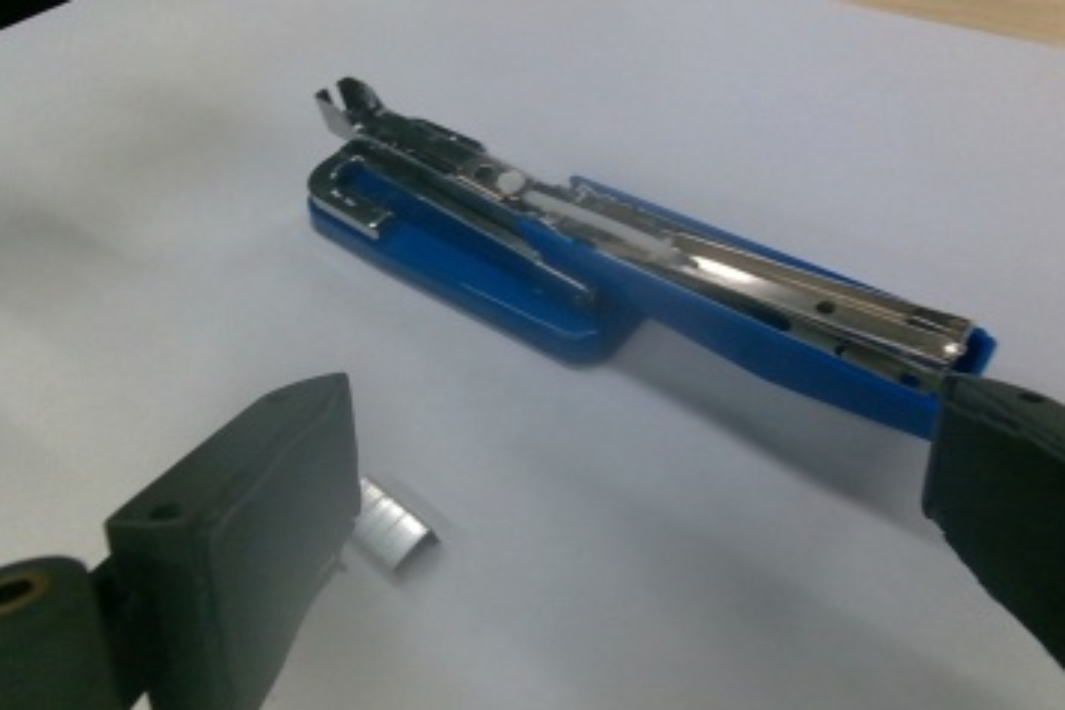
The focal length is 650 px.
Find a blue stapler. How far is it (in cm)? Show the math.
Pixel: (565, 261)
Endpoints: (601, 359), (660, 209)
Size in pixels = sqrt((660 - 601)^2 + (359 - 209)^2) = 161 px
True size: about 4.3 cm
Depth = focal length * true size / size in pixels = 650 * 4.3 / 161 = 17.4 cm
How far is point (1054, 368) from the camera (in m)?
0.16
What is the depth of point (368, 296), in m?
0.21
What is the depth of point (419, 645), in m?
0.14
